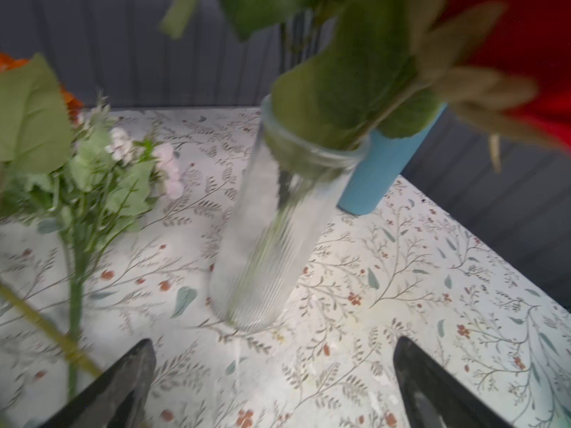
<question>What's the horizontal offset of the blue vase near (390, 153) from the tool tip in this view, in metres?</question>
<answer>0.169 m right</answer>
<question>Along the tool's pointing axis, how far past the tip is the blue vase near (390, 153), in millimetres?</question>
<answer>280 mm</answer>
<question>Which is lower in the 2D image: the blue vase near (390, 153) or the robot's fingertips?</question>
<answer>the robot's fingertips</answer>
